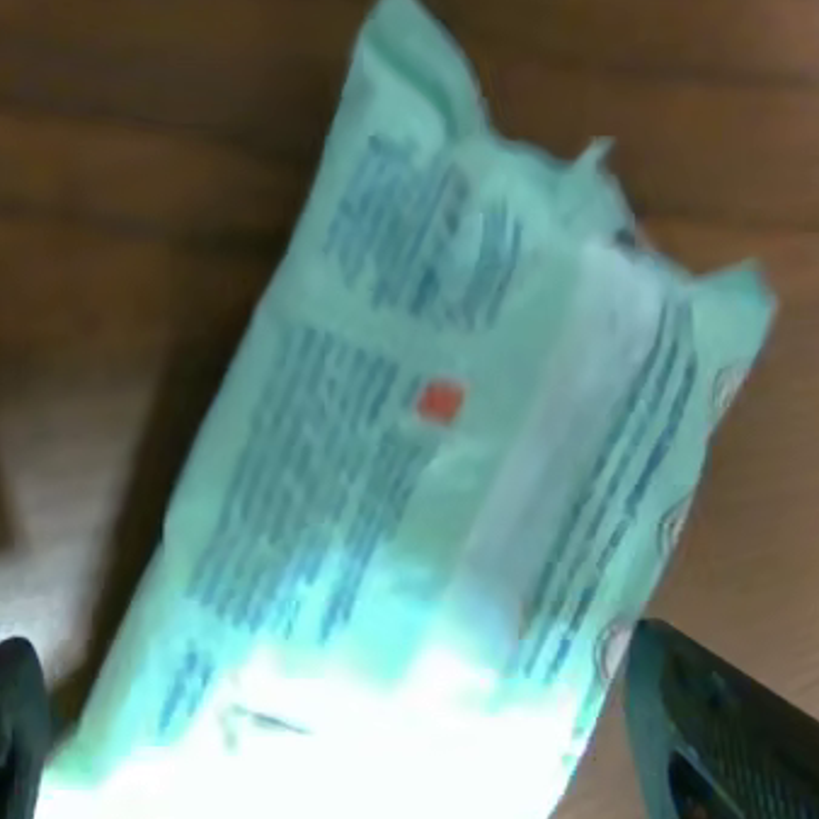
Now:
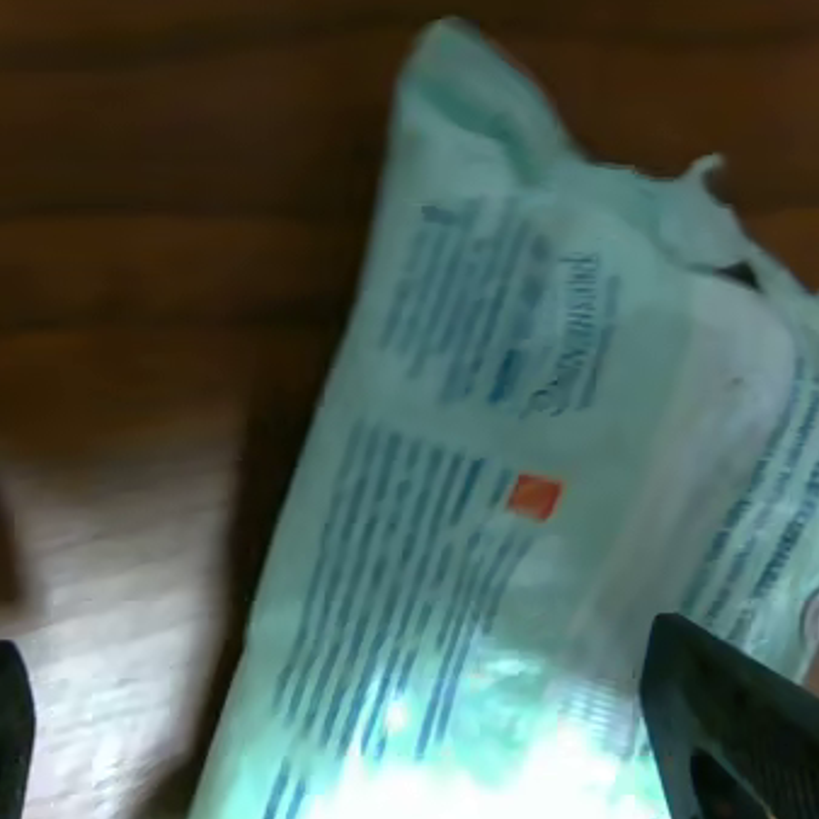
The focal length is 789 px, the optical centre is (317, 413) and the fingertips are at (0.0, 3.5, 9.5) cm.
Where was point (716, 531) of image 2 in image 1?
[594, 447]
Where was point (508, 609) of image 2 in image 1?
[415, 507]
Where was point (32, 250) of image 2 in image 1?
out of view
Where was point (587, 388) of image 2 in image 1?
[491, 311]
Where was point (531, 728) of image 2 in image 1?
[424, 625]
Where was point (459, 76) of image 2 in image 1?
[406, 39]
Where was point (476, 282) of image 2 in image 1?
[409, 205]
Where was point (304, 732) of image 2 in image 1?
[219, 612]
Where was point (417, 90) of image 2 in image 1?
[371, 44]
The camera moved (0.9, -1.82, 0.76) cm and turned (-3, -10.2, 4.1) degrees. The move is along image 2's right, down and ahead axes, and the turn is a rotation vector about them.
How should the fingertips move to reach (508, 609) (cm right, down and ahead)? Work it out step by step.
In image 1: (415, 507)
Lens distortion: small
With the camera's turn undone = (415, 507) rotated by (3, 10.2, -4.1) degrees = (567, 456)
Shift in y = 456 - 609 = -153 px
Pixels from centre = 456 - 413 = 43 px
Depth = (focal length × move down - pixels from centre × move ahead) / shift = (789 × (-1.82) - 43 × 0.76) / (-153) = (-1435.98 - 32.68) / (-153) = -1468.66 / (-153) = 9.6 cm
Right of the camera = (x - centre x) × depth / focal length = (508 - 317) × 9.6 / 789 = 2.3 cm
Down from the camera = (y - centre y) × depth / focal length = (609 - 413) × 9.6 / 789 = 2.4 cm
From the fingertips = (right, down, depth) - fingertips = (2.3, 2.4, 9.6) - (0.0, 3.5, 9.5) = (2.3, -1.1, 0.1) cm
Between the fingers? maybe
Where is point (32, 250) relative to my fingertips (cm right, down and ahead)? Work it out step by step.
In image 1: out of view, so can't triangulate
Depth ≈ 10.2 cm
Right of the camera = (x - centre x) × depth / focal length = (32 - 317) × 10.2 / 789 = -3.7 cm
Down from the camera = (y - centre y) × depth / focal length = (250 - 413) × 10.2 / 789 = -2.1 cm
From the fingertips = (right, down, depth) - fingertips = (-3.7, -2.1, 10.2) - (0.0, 3.5, 9.5) = (-3.7, -5.6, 0.7) cm
Between the fingers? no
